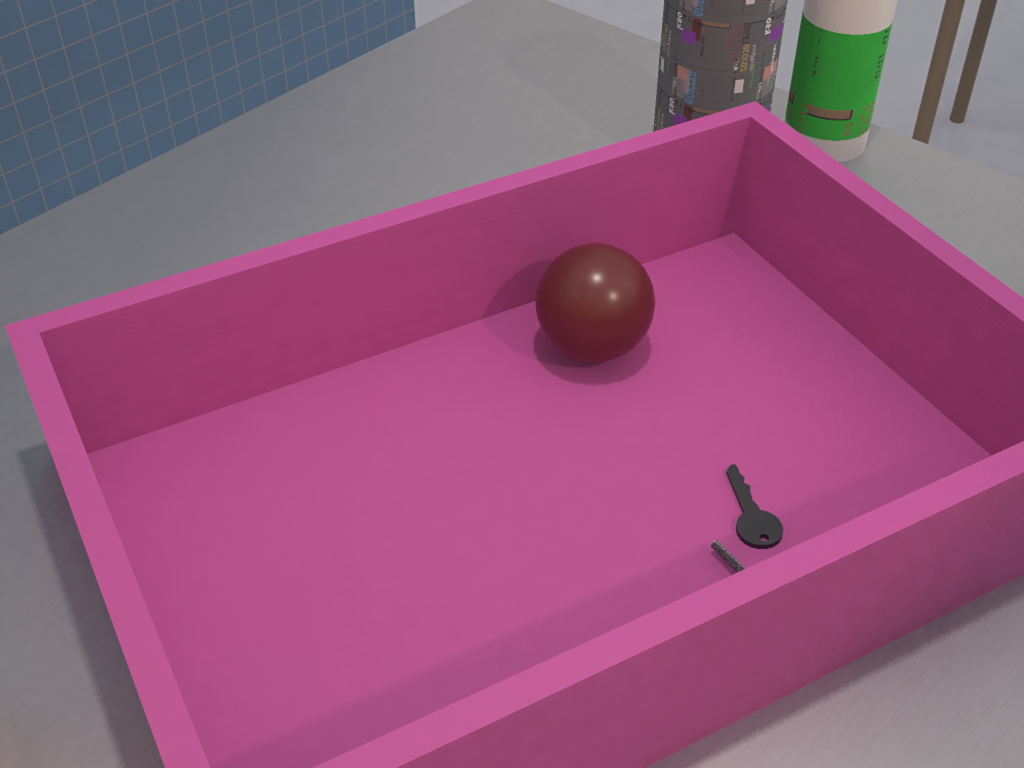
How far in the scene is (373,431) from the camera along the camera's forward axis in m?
0.560

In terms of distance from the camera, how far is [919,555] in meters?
0.441

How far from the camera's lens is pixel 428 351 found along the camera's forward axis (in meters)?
0.601

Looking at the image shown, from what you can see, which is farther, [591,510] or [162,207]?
[162,207]

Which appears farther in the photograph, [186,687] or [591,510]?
[591,510]

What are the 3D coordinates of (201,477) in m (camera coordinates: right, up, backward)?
(-0.136, -0.041, -0.539)

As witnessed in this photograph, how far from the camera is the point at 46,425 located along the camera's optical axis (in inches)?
18.13

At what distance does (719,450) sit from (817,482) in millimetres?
45

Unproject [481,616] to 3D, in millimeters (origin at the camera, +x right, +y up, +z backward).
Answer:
(-12, -92, -483)

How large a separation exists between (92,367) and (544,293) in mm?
203

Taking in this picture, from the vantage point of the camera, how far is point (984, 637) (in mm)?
478

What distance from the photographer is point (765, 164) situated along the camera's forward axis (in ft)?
2.055

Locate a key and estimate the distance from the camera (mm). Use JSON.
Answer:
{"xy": [752, 516], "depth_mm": 517}

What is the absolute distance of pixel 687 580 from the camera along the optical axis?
496 millimetres

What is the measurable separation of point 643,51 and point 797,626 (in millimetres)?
512

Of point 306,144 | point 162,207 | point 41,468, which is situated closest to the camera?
point 41,468

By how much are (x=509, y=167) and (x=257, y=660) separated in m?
0.363

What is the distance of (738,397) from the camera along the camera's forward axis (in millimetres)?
575
